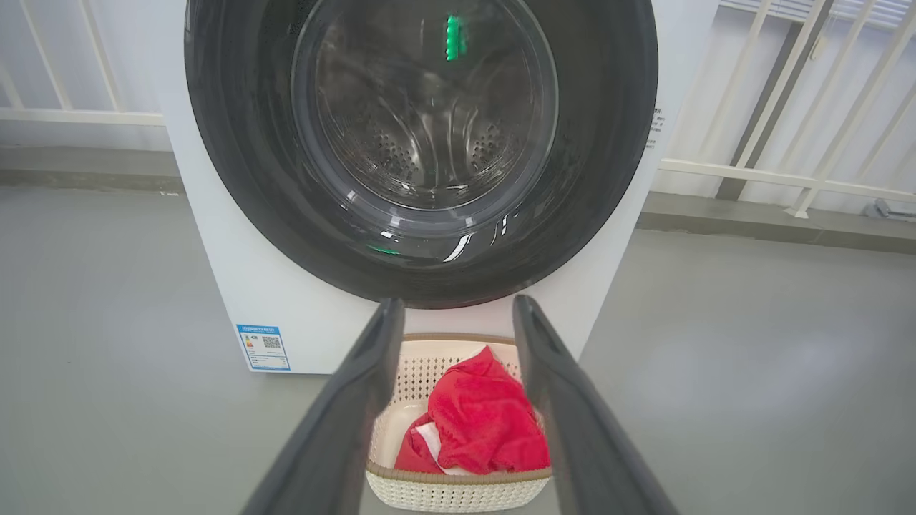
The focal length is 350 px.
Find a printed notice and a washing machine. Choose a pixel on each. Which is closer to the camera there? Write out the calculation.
Printed notice: pixel (262, 342), depth ≈ 58.7 cm
Washing machine: pixel (418, 138), depth ≈ 47.9 cm
Depths: 47.9 < 58.7
Closer: washing machine
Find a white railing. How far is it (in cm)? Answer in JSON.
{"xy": [81, 113], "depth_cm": 108.3}
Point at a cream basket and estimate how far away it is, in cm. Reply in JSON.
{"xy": [408, 491], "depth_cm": 44.2}
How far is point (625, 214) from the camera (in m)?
0.482
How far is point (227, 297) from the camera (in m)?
0.534
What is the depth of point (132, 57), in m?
1.016
